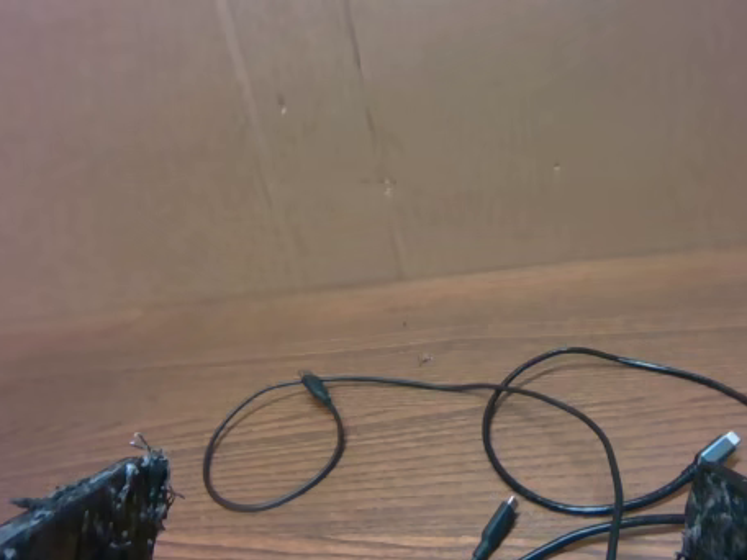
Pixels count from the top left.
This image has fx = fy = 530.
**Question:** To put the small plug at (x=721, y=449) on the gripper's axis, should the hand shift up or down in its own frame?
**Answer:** down

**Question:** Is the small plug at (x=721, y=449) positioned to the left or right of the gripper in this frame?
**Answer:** right

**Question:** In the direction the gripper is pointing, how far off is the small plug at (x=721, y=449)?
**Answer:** ~17.1cm

